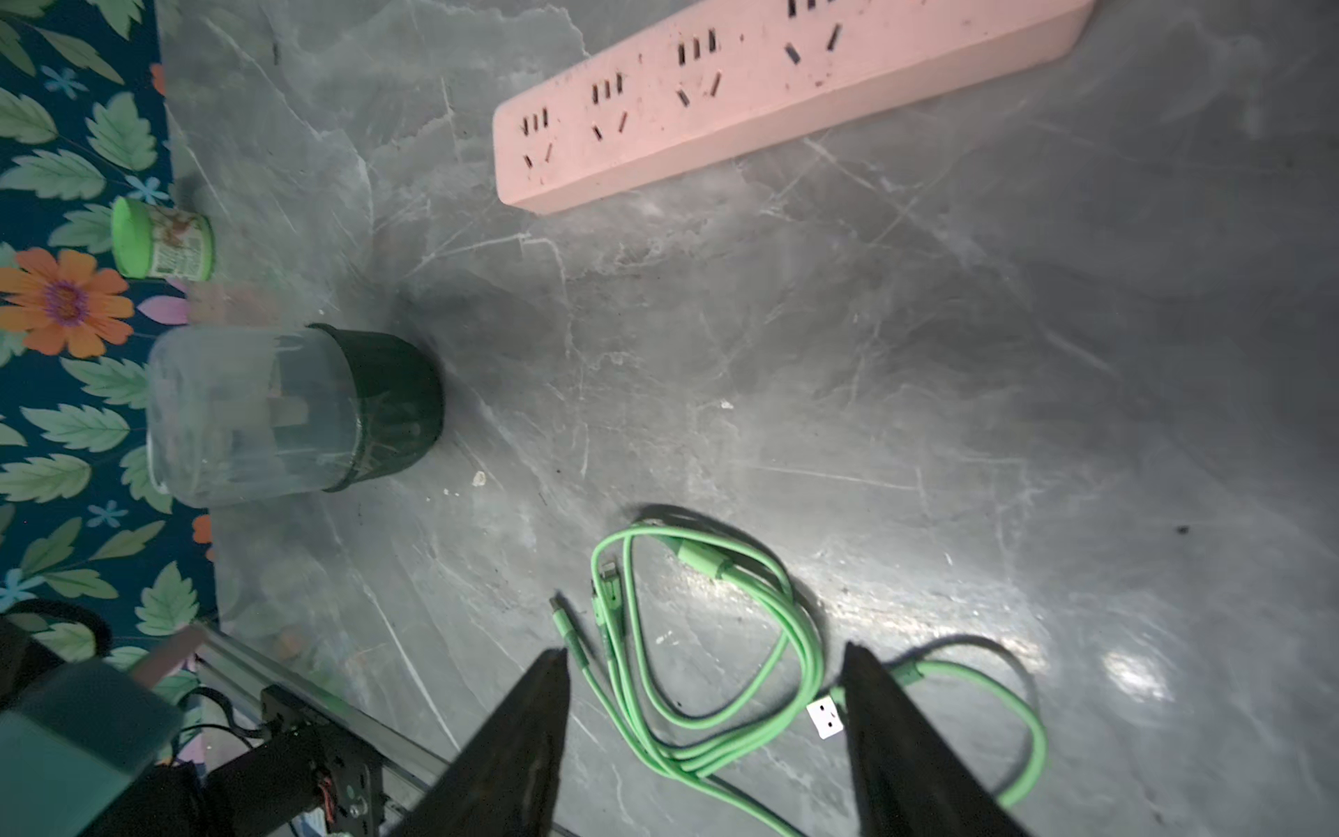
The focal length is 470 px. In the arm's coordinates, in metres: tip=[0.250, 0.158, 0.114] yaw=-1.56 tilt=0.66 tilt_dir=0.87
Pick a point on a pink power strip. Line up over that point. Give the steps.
Pink power strip: pixel (746, 74)
Going straight down, the gripper lands at: (829, 534)
Error right in the image: about -0.020 m
Error up in the image: about 0.151 m
Image right, in the arm's axes = (cos(yaw), sin(yaw)) = (cos(-1.56), sin(-1.56)) = (0.011, -1.000)
Image up, in the arm's axes = (-sin(yaw), cos(yaw)) = (1.000, 0.011)
Move = error right * image right + error up * image up = -0.020 * (0.011, -1.000) + 0.151 * (1.000, 0.011) = (0.151, 0.022) m
Goal = tip + move = (0.250, 0.158) + (0.151, 0.022) = (0.401, 0.180) m
Distance to move = sqrt(0.151^2 + 0.022^2) = 0.153 m
Lined up to begin with (within 0.02 m)? 0.153 >= 0.02, so no
